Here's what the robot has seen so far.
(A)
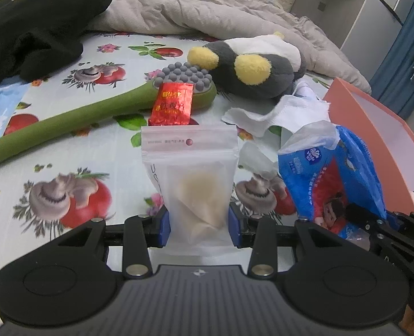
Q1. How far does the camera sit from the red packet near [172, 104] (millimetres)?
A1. roughly 279mm

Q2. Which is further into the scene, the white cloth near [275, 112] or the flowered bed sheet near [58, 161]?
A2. the white cloth

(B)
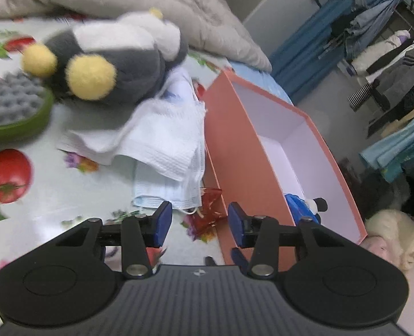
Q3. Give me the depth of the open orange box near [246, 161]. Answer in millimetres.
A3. roughly 270mm

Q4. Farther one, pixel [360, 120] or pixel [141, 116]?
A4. pixel [360, 120]

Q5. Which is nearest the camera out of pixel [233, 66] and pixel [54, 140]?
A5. pixel [54, 140]

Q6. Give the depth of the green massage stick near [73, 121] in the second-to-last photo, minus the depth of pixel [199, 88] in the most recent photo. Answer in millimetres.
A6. -233mm

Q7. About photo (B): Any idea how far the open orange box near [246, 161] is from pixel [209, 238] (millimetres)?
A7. roughly 119mm

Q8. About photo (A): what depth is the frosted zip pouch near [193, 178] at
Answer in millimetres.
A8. roughly 151mm

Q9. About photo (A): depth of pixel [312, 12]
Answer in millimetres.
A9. roughly 1526mm

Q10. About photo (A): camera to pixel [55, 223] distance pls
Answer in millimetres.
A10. roughly 175mm

